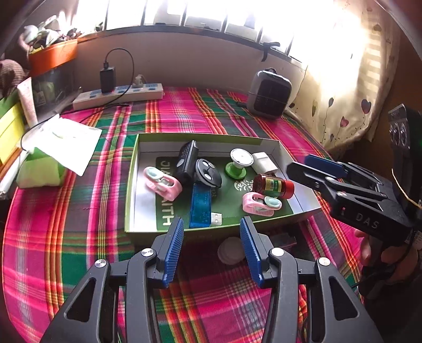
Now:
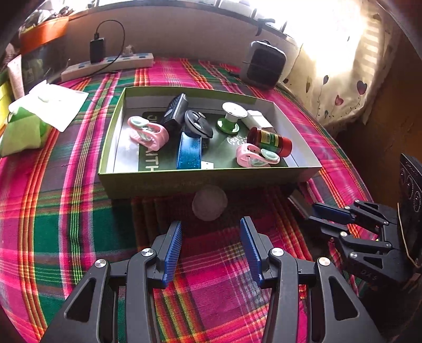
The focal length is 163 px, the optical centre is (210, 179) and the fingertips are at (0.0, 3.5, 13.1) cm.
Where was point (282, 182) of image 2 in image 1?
[284, 224]
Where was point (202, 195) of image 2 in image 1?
[212, 245]
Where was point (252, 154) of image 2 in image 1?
[256, 204]
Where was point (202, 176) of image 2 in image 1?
[212, 232]
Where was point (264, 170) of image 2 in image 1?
[266, 221]
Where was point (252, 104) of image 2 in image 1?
[258, 145]
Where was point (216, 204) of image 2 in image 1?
[224, 252]
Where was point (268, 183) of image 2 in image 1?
[271, 227]
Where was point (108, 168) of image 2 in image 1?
[130, 221]
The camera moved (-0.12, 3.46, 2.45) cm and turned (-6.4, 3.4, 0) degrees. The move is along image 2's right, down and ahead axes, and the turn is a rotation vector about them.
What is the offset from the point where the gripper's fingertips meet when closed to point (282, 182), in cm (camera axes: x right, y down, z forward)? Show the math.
In image 1: (284, 224)
Lens distortion: too large to triangulate
Depth by eye ≈ 17.9 cm
Right of the camera ≈ 8.5 cm
Down from the camera ≈ 0.4 cm
Offset = (right, down, depth) − fingertips = (8.5, 0.4, 17.9) − (0.0, 3.5, 13.1) = (8.5, -3.1, 4.8) cm
Would the fingertips close on that exact spot? no
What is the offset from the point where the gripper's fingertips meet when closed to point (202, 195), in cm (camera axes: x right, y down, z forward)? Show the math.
In image 1: (212, 245)
Lens distortion: too large to triangulate
Depth by eye ≈ 13.3 cm
Right of the camera = (x − centre x) × depth / focal length = (202 − 210) × 13.3 / 163 = -0.7 cm
Down from the camera = (y − centre y) × depth / focal length = (195 − 179) × 13.3 / 163 = 1.3 cm
Offset = (right, down, depth) − fingertips = (-0.7, 1.3, 13.3) − (0.0, 3.5, 13.1) = (-0.7, -2.2, 0.2) cm
Would the fingertips close on that exact spot? no
